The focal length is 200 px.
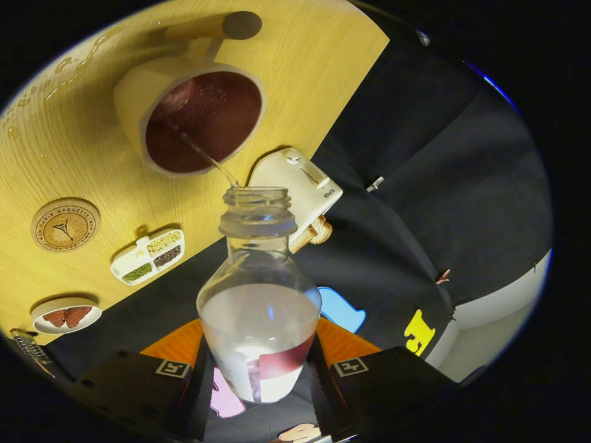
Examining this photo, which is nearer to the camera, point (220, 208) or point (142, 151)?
point (142, 151)

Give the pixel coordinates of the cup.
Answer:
(199, 119)

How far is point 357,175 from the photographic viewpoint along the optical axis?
108.9 centimetres

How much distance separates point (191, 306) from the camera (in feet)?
1.65

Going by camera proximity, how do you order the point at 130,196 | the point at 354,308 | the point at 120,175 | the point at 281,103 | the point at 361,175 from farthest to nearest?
the point at 361,175, the point at 354,308, the point at 281,103, the point at 130,196, the point at 120,175

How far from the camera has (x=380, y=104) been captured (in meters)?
0.78

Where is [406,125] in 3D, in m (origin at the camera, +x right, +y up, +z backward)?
(0.572, 0.543, -0.780)

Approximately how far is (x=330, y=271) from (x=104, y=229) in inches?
28.90

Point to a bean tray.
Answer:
[148,255]

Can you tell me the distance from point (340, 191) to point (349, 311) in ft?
1.89

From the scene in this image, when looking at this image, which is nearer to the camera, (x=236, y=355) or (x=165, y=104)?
(x=236, y=355)

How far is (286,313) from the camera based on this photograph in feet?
0.26

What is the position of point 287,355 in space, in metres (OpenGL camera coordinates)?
(-0.001, -0.075, -0.078)

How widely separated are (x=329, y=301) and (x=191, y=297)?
48.4 centimetres

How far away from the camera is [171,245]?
1.109 feet

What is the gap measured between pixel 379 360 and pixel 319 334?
4.4 centimetres

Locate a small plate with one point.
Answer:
(66, 315)

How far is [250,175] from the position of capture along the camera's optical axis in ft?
1.39

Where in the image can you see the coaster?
[65, 224]

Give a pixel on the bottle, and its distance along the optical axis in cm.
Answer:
(258,295), 8.1 cm

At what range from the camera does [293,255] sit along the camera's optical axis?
73.3cm

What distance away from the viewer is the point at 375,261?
2.881ft
